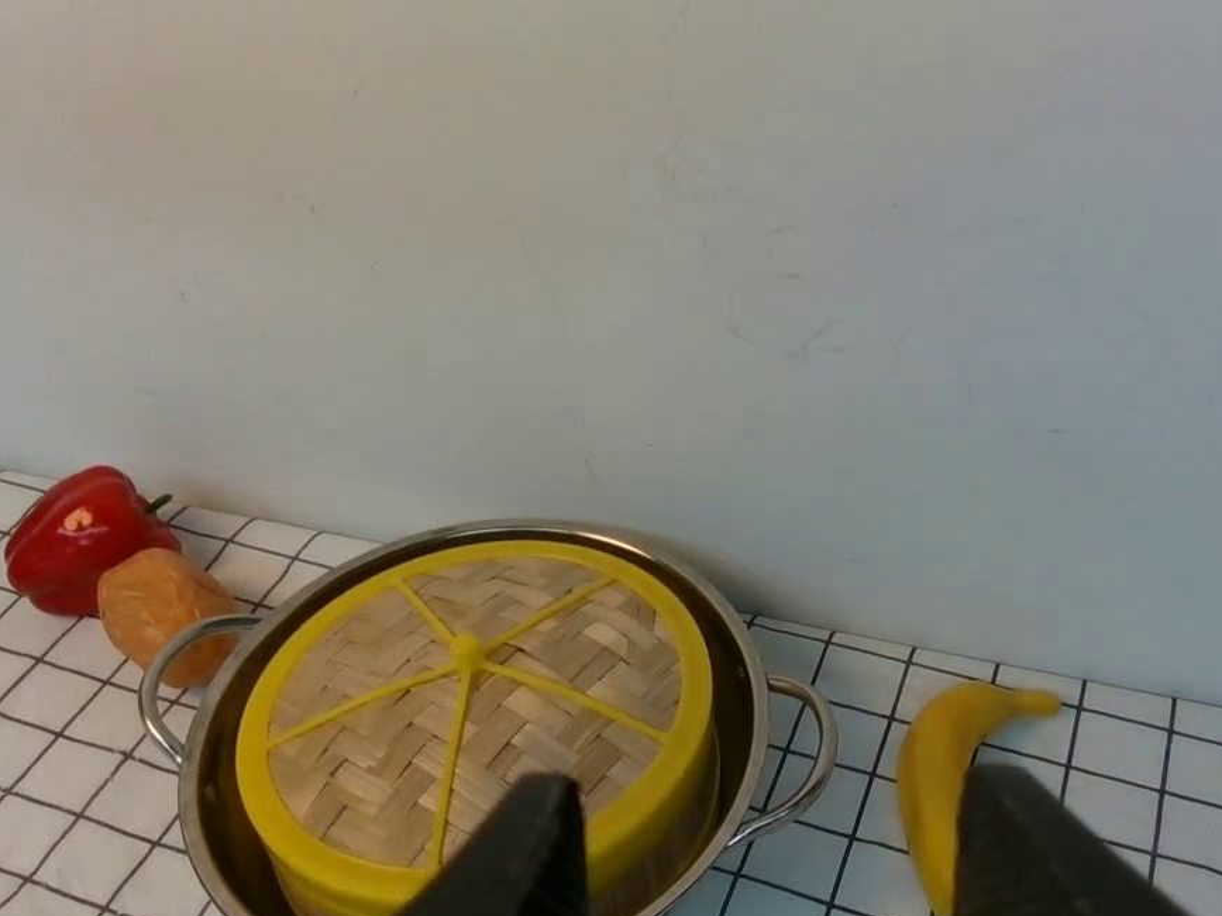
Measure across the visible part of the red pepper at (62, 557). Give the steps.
True size: about 8.9 cm
Edge pixels: (18, 591), (143, 498)
Size in pixels = sqrt((143 - 18)^2 + (591 - 498)^2) = 156 px
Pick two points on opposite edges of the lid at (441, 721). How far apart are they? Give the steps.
True size: about 22.2 cm
Edge pixels: (237, 742), (709, 695)
Size in pixels = sqrt((709 - 237)^2 + (742 - 695)^2) = 474 px
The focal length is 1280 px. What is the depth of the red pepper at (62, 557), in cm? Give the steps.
Depth = focal length * true size / size in pixels = 1280 * 8.9 / 156 = 73.0 cm
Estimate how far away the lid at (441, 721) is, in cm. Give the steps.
Depth = focal length * true size / size in pixels = 1280 * 22.2 / 474 = 59.9 cm
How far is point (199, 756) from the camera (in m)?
0.616
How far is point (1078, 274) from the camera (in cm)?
55.3
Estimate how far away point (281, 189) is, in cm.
65.4
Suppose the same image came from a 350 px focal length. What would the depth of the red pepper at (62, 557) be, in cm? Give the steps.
Depth = focal length * true size / size in pixels = 350 * 8.9 / 156 = 20.0 cm
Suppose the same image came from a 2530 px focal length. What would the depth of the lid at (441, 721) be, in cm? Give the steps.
Depth = focal length * true size / size in pixels = 2530 * 22.2 / 474 = 118.5 cm
